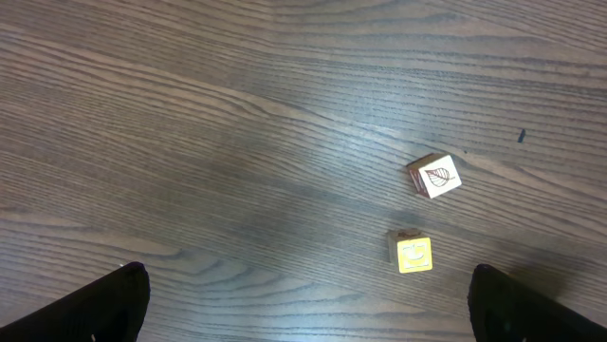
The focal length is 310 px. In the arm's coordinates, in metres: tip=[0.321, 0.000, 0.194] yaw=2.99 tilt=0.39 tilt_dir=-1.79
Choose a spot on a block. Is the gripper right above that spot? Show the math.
Block: at (432, 171)
Going straight down, the gripper lands at: (297, 193)
Offset right in the picture ≈ 0.118 m
Offset up in the picture ≈ 0.025 m
Picture right, in the arm's axes = (cos(yaw), sin(yaw)) = (cos(2.99), sin(2.99)) = (-0.989, 0.151)
Picture up, in the arm's axes = (-sin(yaw), cos(yaw)) = (-0.151, -0.989)
Move = offset right · picture right + offset up · picture up = 0.118 · (-0.989, 0.151) + 0.025 · (-0.151, -0.989) = (-0.120, -0.007) m
Goal = tip + move = (0.321, 0.000) + (-0.120, -0.007) = (0.201, -0.007) m
Length of the move = √((-0.120)² + (-0.007)²) = 0.120 m
Lined up (within 0.02 m)? 0.120 ≥ 0.02, so no
